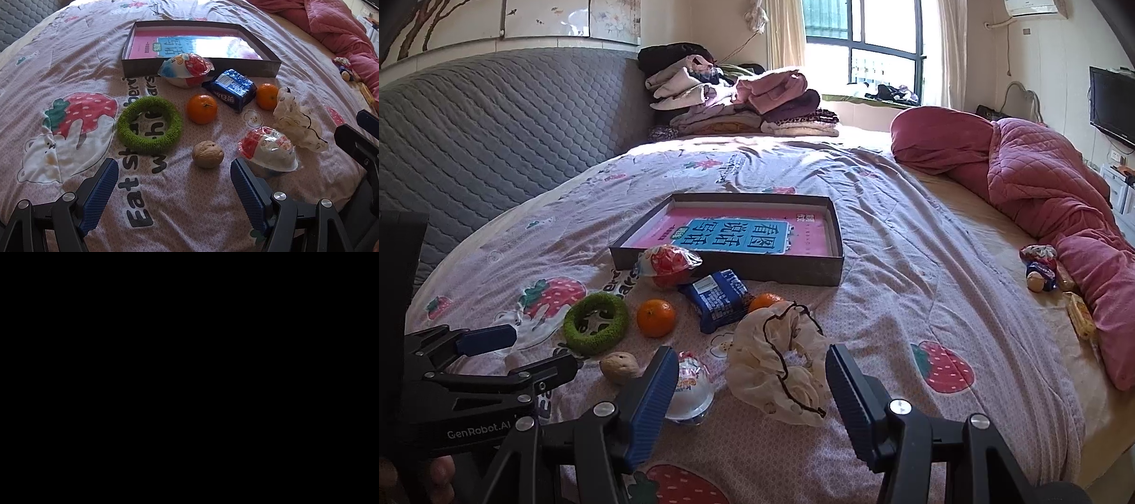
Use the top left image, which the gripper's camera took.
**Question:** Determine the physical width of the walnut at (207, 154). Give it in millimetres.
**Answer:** 32 mm

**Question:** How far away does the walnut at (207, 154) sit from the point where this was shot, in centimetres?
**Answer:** 16.9 cm

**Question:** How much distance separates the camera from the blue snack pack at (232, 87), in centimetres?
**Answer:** 24.0 cm

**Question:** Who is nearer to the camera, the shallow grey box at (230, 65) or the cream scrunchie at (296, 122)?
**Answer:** the cream scrunchie

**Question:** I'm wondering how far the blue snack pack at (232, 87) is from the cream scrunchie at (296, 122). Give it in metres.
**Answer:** 0.103 m

